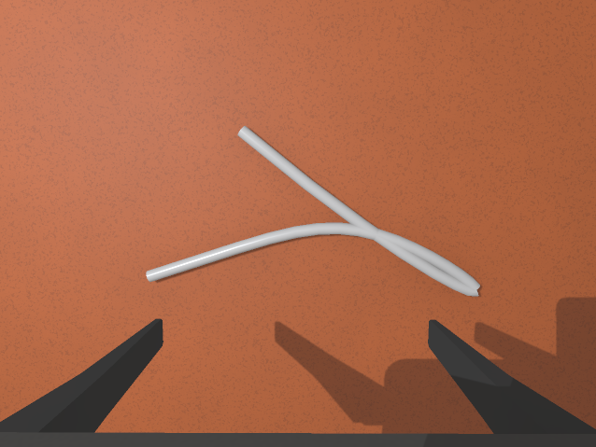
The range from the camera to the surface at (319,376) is 0.228 meters.
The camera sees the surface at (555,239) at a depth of 0.217 meters.
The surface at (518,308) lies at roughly 0.222 meters from the camera.
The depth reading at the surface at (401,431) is 0.230 meters.
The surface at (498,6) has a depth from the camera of 0.205 meters.
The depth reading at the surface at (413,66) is 0.209 meters.
